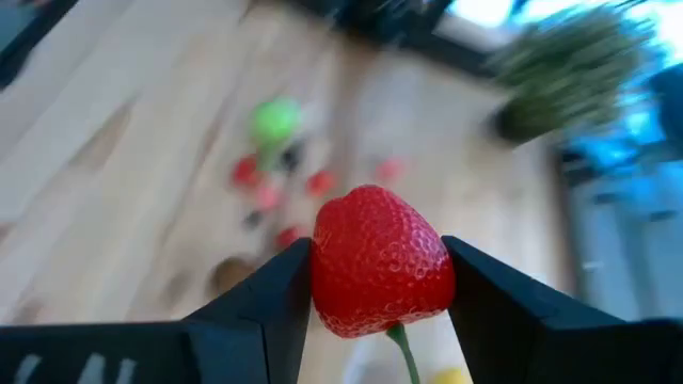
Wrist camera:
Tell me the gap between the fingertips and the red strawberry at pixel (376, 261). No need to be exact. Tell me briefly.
Close to 2cm.

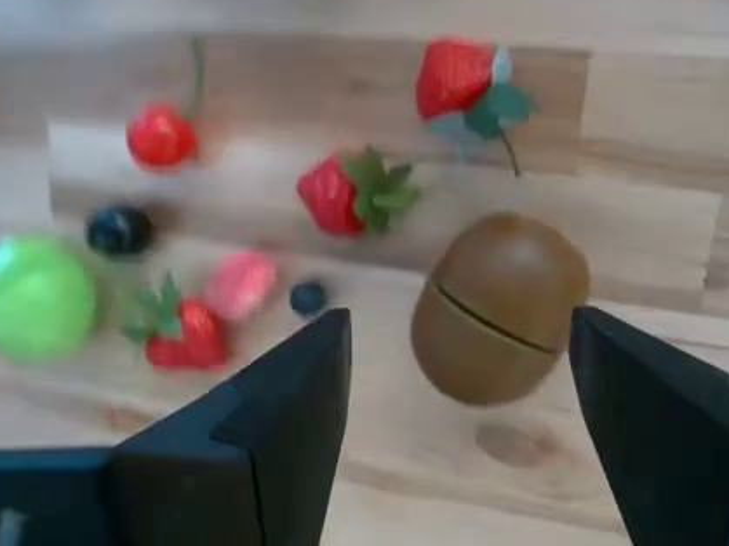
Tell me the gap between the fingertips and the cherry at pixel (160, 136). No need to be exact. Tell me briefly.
Close to 16cm.

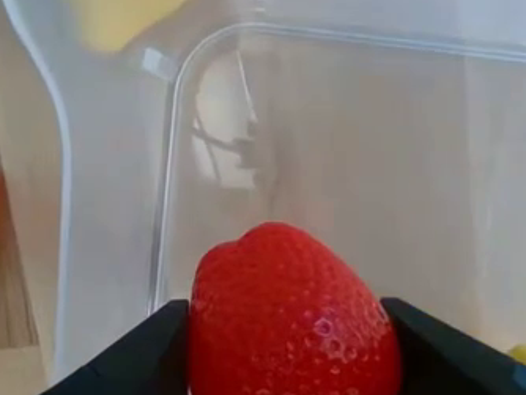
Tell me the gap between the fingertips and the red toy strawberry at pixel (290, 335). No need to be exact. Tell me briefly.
Close to 2cm.

